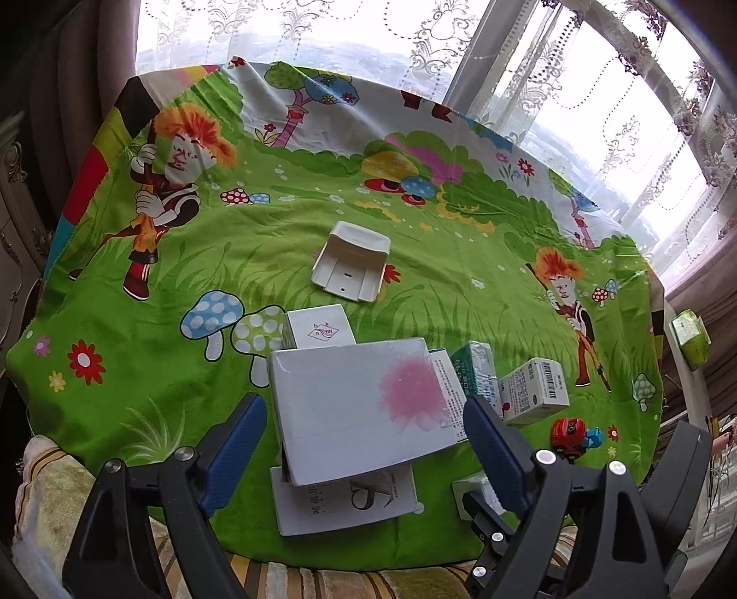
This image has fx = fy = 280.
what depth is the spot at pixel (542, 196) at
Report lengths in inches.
Around 17.7 inches
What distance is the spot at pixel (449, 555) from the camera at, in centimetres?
Around 15.4 centimetres
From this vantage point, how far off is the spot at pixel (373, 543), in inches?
Around 5.9 inches
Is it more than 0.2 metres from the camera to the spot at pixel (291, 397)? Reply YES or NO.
NO
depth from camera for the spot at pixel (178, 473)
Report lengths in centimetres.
Around 6.0 centimetres
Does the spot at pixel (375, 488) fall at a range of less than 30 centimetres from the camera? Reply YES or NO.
YES
